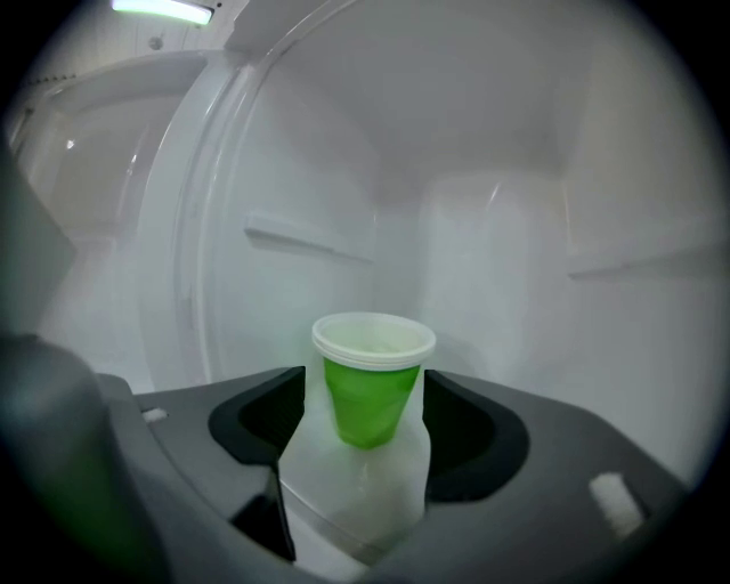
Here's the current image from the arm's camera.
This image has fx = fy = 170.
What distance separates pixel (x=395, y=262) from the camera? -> ~18.0 centimetres
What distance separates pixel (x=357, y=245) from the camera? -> ~16.8 centimetres
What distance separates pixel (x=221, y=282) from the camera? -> ~8.3 centimetres
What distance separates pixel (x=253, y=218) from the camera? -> ~9.3 centimetres
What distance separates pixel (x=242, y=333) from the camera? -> ~9.4 centimetres
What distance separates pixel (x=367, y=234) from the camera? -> ~17.8 centimetres
